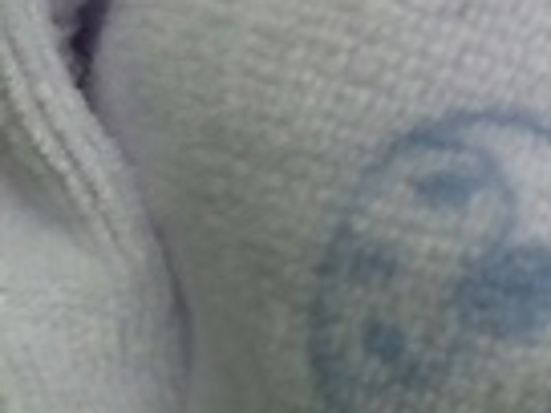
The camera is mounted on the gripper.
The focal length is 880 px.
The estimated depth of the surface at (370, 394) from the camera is 0.064 metres.
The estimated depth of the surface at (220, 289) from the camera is 0.070 metres.
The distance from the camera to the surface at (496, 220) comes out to 0.062 metres.
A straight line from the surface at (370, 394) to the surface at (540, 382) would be 0.012 metres long.
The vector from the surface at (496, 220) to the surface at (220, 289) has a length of 0.022 metres.
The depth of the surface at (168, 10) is 0.069 metres.
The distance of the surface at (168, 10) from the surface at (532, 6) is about 0.027 metres.
